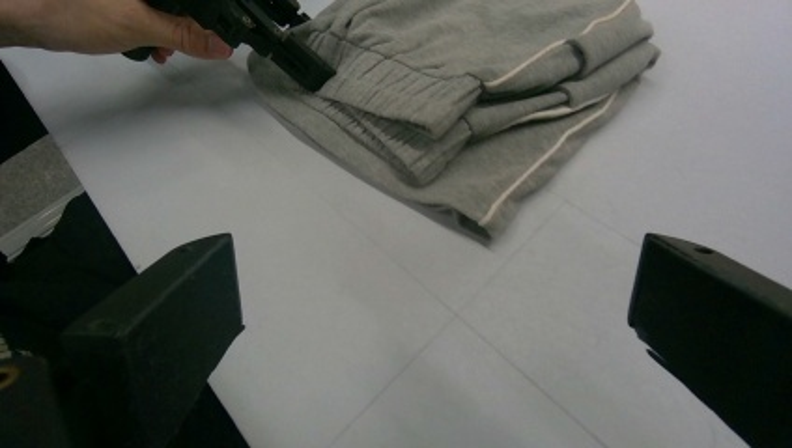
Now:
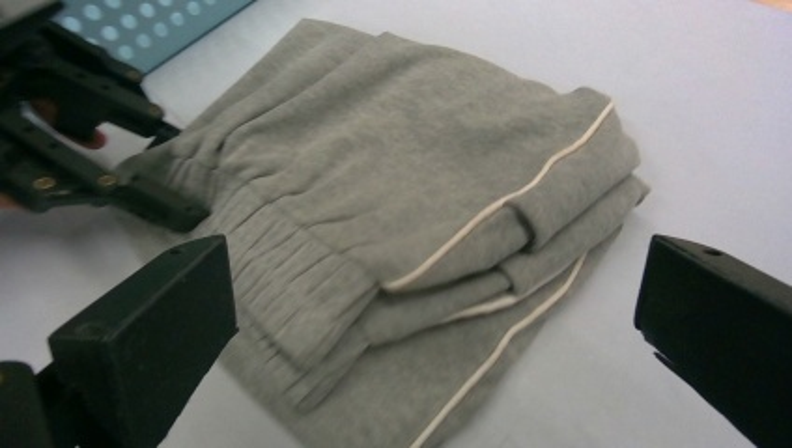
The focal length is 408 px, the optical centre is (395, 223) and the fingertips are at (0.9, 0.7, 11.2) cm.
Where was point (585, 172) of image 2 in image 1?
[618, 27]
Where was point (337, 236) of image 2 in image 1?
[443, 72]
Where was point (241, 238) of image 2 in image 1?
[369, 80]
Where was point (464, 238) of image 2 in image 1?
[538, 58]
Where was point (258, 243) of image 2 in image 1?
[383, 81]
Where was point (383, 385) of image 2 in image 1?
[478, 168]
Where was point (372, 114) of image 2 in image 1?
[453, 14]
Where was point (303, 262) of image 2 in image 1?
[421, 86]
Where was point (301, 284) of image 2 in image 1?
[423, 95]
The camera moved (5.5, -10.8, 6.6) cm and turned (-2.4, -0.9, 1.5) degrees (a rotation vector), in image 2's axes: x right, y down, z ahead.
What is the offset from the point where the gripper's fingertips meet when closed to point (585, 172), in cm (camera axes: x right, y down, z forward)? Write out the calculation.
Same point in image 1: (618, 27)
Lens distortion: small
Without the rotation = (618, 27) rotated by (2.4, 0.9, -1.5) degrees = (626, -2)
Shift in y = -2 - 172 = -174 px
Pixels from centre = -2 - 223 = -225 px
Depth = (focal length · move down - pixels from centre · move ahead) / shift = (408 · (-10.8) - (-225) · 6.6) / (-174) = (-4406.4 - (-1485)) / (-174) = -2921.4 / (-174) = 16.8 cm
Right of the camera = (x - centre x) · depth / focal length = (585 - 395) · 16.8 / 408 = 7.8 cm
Down from the camera = (y - centre y) · depth / focal length = (172 - 223) · 16.8 / 408 = -2.1 cm
From the fingertips = (right, down, depth) - fingertips = (7.8, -2.1, 16.8) - (0.9, 0.7, 11.2) = (6.9, -2.8, 5.6) cm
Is that point where the fingertips would close? no
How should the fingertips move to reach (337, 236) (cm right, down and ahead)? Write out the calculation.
Same point in image 1: (443, 72)
Lens distortion: small
Without the rotation = (443, 72) rotated by (2.4, 0.9, -1.5) degrees = (446, 51)
Shift in y = 51 - 236 = -185 px
Pixels from centre = 51 - 223 = -172 px
Depth = (focal length · move down - pixels from centre · move ahead) / shift = (408 · (-10.8) - (-172) · 6.6) / (-185) = (-4406.4 - (-1135.2)) / (-185) = -3271.2 / (-185) = 17.7 cm
Right of the camera = (x - centre x) · depth / focal length = (337 - 395) · 17.7 / 408 = -2.5 cm
Down from the camera = (y - centre y) · depth / focal length = (236 - 223) · 17.7 / 408 = 0.6 cm
From the fingertips = (right, down, depth) - fingertips = (-2.5, 0.6, 17.7) - (0.9, 0.7, 11.2) = (-3.4, -0.1, 6.5) cm
Is that point where the fingertips would close? no
